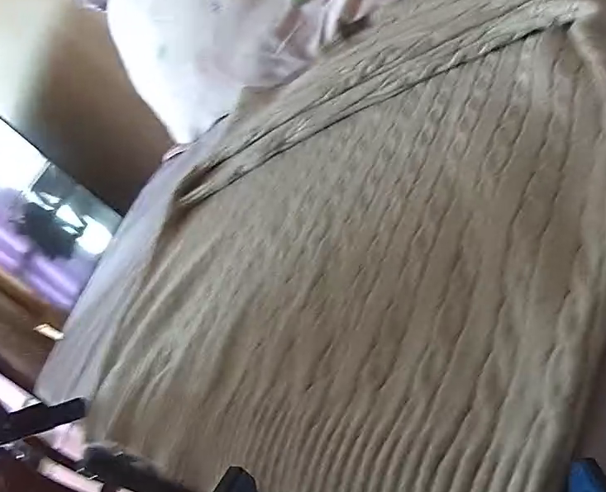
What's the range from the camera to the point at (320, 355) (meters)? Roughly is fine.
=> 0.20 m.
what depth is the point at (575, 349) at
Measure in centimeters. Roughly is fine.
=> The camera is 12 cm from the point at (575, 349).
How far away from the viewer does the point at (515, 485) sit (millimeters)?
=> It's 105 mm away.
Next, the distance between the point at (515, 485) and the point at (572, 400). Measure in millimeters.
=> 26 mm or so.
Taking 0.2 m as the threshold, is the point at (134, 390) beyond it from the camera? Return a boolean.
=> True
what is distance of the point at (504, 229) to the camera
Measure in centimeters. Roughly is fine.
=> I'd say 16 cm.
